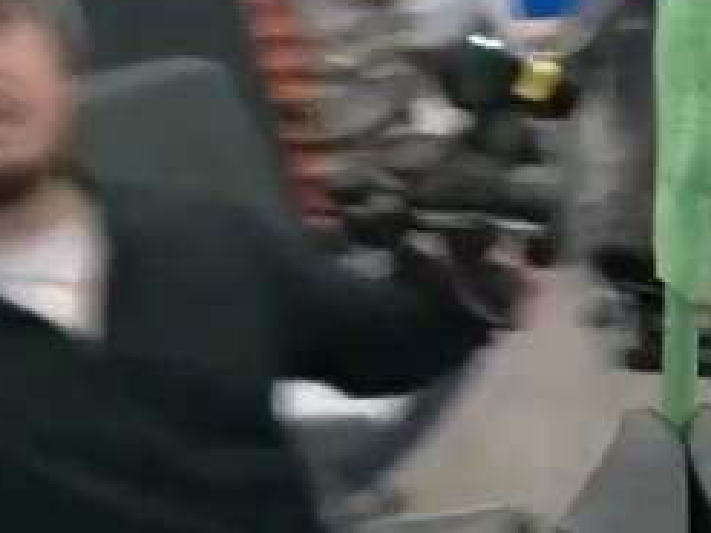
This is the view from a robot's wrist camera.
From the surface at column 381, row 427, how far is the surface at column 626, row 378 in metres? 1.56 m.
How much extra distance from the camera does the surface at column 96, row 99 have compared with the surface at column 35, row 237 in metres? 1.08 m.
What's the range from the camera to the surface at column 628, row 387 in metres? 2.57 m.
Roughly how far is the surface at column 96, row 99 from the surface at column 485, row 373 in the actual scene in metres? 1.52 m.
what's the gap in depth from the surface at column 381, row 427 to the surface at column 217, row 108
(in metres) 0.73 m.
